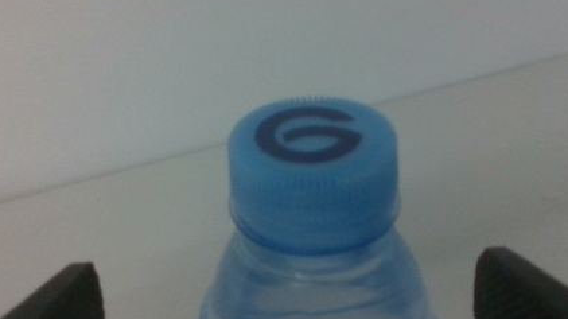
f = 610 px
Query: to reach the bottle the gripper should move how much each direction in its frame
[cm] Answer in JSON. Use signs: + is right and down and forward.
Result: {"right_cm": 2, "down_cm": 11, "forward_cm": 14}
